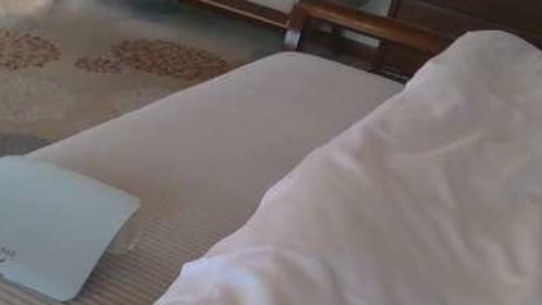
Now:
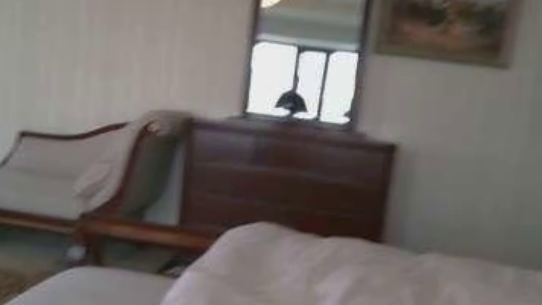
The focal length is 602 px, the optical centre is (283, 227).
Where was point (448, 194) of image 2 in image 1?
out of view
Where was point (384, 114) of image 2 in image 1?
out of view
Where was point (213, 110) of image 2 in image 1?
out of view
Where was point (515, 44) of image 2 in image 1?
out of view
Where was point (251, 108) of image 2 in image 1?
out of view
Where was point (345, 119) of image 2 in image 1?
out of view
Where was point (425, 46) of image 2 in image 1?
out of view
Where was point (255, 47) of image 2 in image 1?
out of view
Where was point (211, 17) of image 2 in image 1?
out of view
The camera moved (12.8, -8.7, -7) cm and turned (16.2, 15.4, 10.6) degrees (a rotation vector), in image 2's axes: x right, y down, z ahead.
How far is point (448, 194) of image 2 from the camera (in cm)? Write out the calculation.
In image 1: out of view, so can't triangulate
Depth by eye ≈ 357.7 cm
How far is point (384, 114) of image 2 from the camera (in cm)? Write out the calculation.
In image 1: out of view, so can't triangulate
Depth by eye ≈ 352.7 cm
